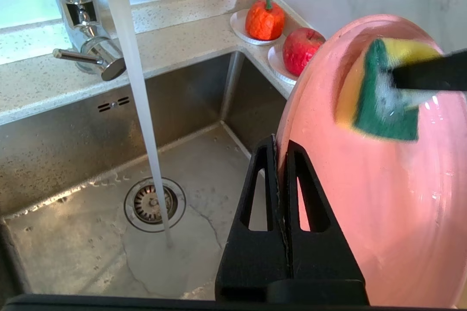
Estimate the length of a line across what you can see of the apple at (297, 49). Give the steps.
Actual span ≈ 8.1 cm
Edges: (285, 66), (313, 29)
Span in the image = √((313 - 285)² + (66 - 29)²) = 46 px
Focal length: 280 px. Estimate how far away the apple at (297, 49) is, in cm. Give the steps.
Depth = focal length · actual span / span in the image = 280 · 8.1 / 46 = 49.3 cm
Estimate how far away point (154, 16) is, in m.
0.49
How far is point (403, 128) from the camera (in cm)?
18.7
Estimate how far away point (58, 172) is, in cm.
48.5
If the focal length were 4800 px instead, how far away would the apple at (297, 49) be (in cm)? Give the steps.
Depth = focal length · actual span / span in the image = 4800 · 8.1 / 46 = 845.2 cm
